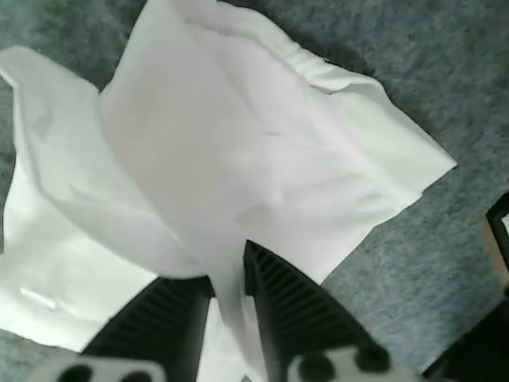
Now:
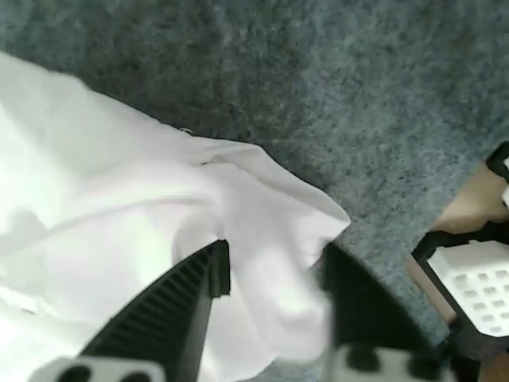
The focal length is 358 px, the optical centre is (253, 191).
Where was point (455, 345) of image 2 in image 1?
[505, 313]
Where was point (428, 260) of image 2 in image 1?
[502, 219]
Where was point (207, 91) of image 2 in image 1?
[346, 23]
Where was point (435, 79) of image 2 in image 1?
out of view
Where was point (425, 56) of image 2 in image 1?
out of view
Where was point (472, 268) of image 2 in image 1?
out of view
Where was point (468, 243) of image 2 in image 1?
out of view
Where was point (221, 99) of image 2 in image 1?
[357, 32]
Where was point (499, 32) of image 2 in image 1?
out of view
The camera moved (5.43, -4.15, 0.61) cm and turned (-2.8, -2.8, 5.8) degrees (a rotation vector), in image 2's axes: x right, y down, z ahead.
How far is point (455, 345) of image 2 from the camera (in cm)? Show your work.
In image 1: (505, 313)
Lens distortion: small
Without the rotation = (505, 313) rotated by (2.8, 2.8, -5.8) degrees = (539, 271)
Shift in x = 539 - 455 = 84 px
Pixels from centre = 539 - 253 = 286 px
Depth = (focal length * move right - pixels from centre * move ahead) / shift = (358 * 5.43 - 286 * 0.61) / 84 = (1943.94 - 174.46) / 84 = 1769.48 / 84 = 21.1 cm
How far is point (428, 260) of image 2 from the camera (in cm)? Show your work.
In image 1: (502, 219)
Lens distortion: small
Without the rotation = (502, 219) rotated by (2.8, 2.8, -5.8) degrees = (529, 175)
Shift in x = 529 - 428 = 101 px
Pixels from centre = 529 - 253 = 276 px
Depth = (focal length * move right - pixels from centre * move ahead) / shift = (358 * 5.43 - 276 * 0.61) / 101 = (1943.94 - 168.36) / 101 = 1775.58 / 101 = 17.6 cm
